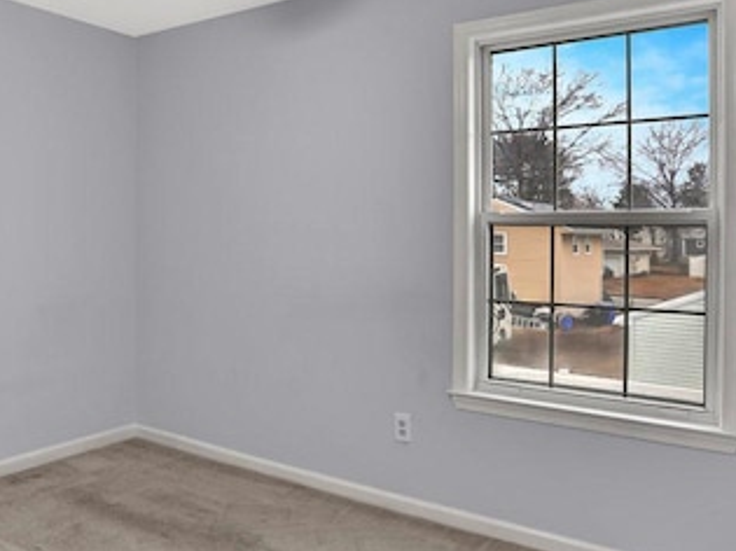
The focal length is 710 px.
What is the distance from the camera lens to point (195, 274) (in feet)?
13.2

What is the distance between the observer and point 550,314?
320 centimetres

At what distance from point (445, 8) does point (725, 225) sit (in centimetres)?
141

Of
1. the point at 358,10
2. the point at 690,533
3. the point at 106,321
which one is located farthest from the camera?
the point at 106,321

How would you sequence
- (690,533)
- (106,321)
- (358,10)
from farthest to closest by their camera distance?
(106,321) > (358,10) > (690,533)

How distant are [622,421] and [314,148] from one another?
5.93 feet

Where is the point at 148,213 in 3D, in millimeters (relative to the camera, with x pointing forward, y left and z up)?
(4197, 1351, 379)

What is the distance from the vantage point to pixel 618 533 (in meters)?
3.00

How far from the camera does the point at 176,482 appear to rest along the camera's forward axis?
142 inches

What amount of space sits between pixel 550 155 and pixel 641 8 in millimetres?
639

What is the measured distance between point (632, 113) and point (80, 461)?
3195 millimetres

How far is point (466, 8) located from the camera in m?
3.17

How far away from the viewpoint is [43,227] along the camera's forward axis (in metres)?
3.65

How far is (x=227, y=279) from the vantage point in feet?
12.8

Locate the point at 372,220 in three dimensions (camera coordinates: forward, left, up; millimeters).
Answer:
(3451, -2, 265)

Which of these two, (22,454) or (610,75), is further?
(22,454)

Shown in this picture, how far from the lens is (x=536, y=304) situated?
10.6 feet

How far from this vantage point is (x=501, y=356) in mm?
3305

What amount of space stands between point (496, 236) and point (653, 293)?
637mm

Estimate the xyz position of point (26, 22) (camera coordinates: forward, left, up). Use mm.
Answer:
(3484, 1814, 1353)

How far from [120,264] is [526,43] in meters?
2.56

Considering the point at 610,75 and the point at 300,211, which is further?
the point at 300,211

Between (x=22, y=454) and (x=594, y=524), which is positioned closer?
(x=594, y=524)
